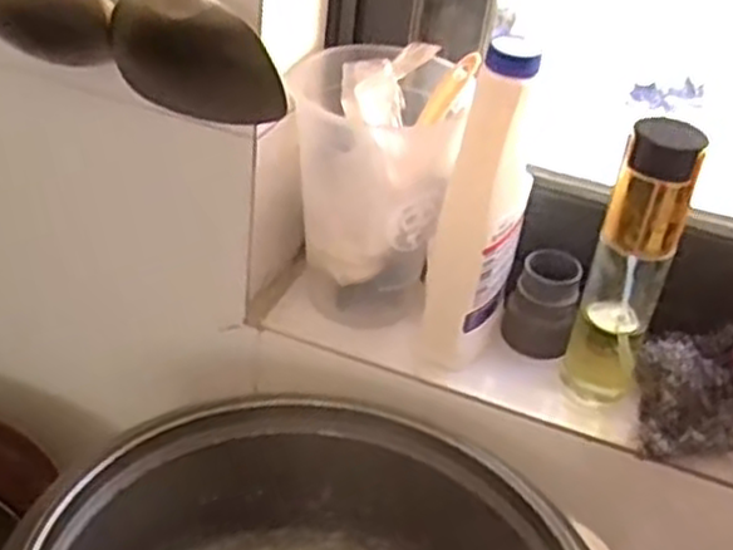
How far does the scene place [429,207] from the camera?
562 mm

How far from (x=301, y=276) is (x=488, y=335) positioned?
13.8cm

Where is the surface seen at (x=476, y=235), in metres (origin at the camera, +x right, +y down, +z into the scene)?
(0.063, -0.023, 0.535)

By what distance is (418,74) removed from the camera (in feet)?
1.986

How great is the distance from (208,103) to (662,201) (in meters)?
0.259

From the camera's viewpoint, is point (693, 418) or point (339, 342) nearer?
point (693, 418)

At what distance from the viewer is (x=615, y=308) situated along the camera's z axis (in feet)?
1.834

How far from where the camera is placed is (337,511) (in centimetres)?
59.8

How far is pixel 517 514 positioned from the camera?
1.695 feet

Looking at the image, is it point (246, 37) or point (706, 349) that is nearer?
point (246, 37)

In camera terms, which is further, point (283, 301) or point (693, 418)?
point (283, 301)

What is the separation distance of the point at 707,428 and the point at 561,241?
0.171 metres

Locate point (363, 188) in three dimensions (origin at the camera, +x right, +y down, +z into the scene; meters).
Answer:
(-0.002, -0.051, 0.553)

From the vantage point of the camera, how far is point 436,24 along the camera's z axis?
2.026 feet

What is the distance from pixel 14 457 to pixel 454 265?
14.56 inches

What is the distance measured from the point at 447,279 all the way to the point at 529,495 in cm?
13.4

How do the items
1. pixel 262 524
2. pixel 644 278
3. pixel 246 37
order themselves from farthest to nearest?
pixel 262 524, pixel 644 278, pixel 246 37

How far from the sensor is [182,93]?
1.753ft

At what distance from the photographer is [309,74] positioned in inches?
22.50

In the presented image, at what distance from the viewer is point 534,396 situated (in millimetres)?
631

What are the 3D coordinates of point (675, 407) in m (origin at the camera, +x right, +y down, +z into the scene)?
(0.178, 0.076, 0.537)

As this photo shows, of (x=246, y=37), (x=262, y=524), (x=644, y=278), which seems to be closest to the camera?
(x=246, y=37)

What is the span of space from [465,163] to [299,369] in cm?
19.0
